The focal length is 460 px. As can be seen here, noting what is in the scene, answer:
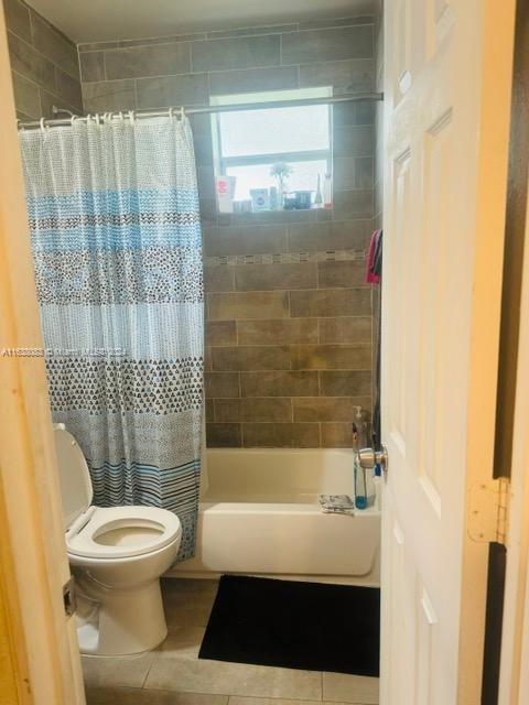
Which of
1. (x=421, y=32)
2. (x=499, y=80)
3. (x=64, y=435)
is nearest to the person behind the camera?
(x=499, y=80)

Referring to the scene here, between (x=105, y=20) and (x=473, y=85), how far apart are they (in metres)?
2.51

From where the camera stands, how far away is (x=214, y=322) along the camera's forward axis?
278cm

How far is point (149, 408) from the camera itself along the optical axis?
2.12m

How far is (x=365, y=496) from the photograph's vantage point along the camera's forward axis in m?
2.26

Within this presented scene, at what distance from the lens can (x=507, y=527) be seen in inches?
23.2

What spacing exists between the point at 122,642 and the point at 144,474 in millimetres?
681

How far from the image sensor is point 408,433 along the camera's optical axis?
0.96 metres

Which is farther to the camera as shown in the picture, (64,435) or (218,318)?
(218,318)

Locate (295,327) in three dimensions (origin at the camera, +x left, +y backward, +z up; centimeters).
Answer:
(-19, -272, 15)

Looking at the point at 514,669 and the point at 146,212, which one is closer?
the point at 514,669

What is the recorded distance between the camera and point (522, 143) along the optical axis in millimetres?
555

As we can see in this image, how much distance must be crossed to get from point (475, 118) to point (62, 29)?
8.80 ft

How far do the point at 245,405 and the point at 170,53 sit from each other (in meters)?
2.06

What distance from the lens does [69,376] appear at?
217 centimetres

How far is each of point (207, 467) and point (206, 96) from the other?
2.17m

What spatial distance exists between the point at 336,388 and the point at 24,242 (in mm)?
2255

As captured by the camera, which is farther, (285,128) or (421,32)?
(285,128)

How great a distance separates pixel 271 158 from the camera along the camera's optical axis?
2711 mm

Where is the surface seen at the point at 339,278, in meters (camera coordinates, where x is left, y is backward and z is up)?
(-0.44, -2.65, 0.43)

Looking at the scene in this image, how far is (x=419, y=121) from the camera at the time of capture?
0.81m

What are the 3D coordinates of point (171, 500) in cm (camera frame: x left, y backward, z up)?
(44, -215, -70)

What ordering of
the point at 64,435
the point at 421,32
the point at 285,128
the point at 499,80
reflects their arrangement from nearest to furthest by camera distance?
the point at 499,80, the point at 421,32, the point at 64,435, the point at 285,128
